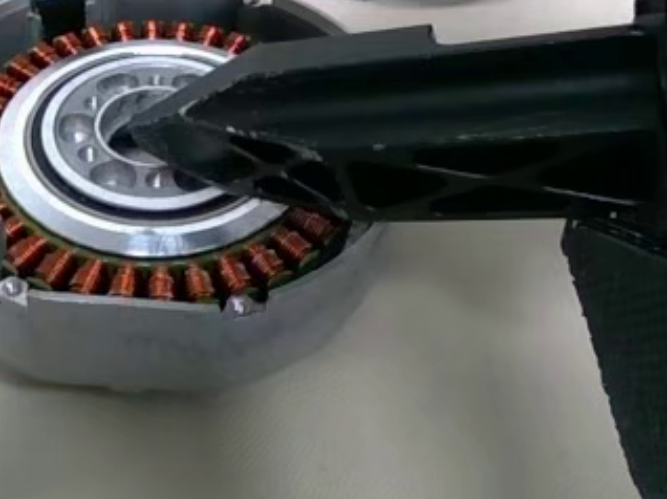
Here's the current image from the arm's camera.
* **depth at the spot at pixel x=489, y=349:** 16 centimetres
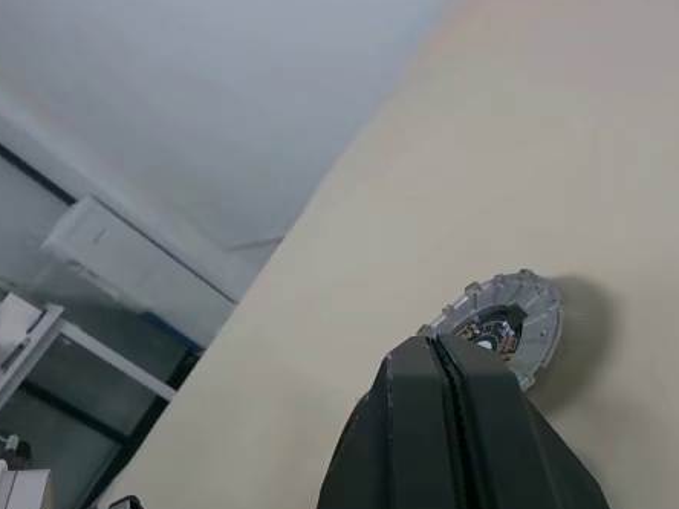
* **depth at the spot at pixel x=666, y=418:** 21 centimetres
